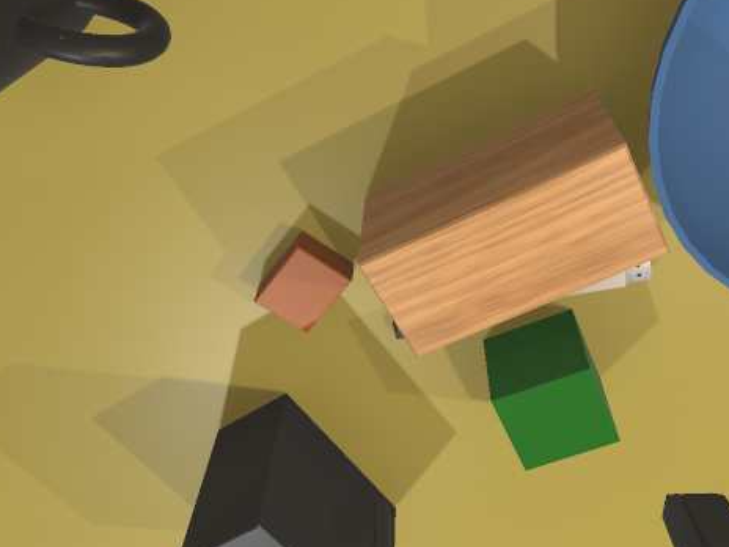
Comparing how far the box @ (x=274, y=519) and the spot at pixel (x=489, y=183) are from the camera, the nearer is the spot at pixel (x=489, y=183).
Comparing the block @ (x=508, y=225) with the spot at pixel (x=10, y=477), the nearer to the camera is the block @ (x=508, y=225).
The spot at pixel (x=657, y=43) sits 12 in from the camera.
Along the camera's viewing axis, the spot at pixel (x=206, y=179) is 13 in out.
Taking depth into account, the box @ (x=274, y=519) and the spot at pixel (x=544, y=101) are 8 in apart.
